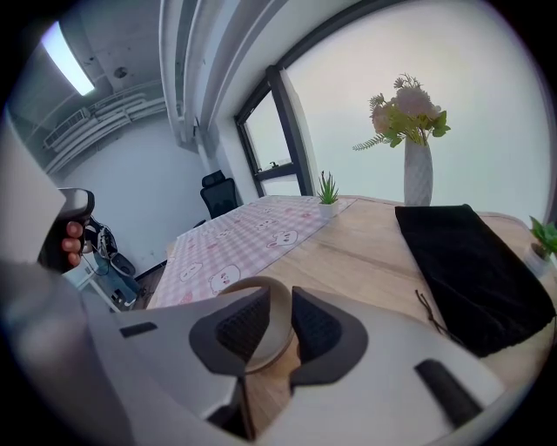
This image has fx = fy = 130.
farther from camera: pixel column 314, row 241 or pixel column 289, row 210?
pixel column 289, row 210
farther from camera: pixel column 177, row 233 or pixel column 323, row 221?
pixel column 177, row 233
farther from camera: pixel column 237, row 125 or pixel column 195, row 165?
pixel column 195, row 165
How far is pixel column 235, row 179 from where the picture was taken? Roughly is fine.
Approximately 1.7 metres.
